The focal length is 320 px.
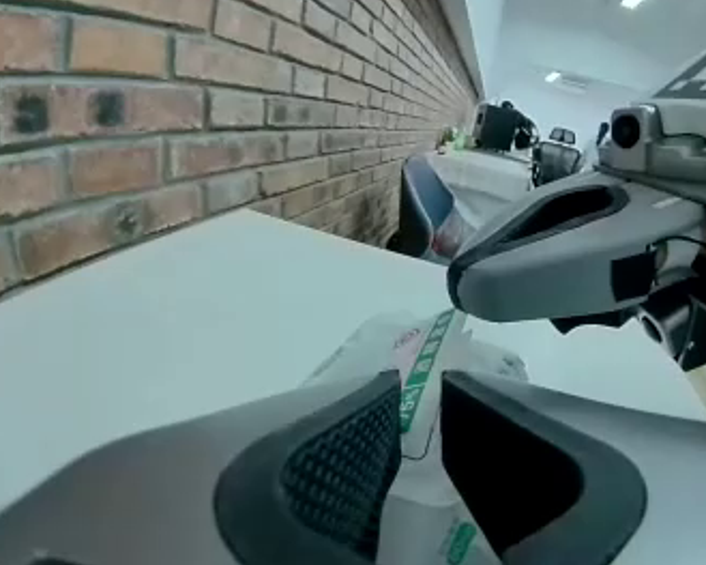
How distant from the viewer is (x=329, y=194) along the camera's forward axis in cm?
78.3

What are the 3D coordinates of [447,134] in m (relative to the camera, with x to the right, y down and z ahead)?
(0.602, -0.963, 1.903)

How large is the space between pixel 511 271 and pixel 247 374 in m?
0.20

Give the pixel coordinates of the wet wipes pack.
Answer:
(428,370)

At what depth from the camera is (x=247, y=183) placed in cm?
50.4

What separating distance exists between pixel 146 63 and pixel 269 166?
276 millimetres

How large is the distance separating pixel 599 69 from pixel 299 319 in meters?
5.04

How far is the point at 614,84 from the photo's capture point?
300.5 cm

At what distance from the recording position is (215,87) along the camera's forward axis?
1.213ft

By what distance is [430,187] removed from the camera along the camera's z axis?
1.01m

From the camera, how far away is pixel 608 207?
11.8 centimetres

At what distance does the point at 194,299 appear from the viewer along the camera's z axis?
0.30 m

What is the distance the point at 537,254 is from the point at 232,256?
1.123 ft

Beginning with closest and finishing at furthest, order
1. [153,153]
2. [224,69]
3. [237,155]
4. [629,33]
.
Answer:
[153,153]
[224,69]
[237,155]
[629,33]

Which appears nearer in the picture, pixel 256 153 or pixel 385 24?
pixel 256 153

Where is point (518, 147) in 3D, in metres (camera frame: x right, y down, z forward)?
(1.794, -1.454, 3.030)

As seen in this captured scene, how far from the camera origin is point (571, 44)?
2.93 meters

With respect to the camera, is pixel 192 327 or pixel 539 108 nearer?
pixel 192 327
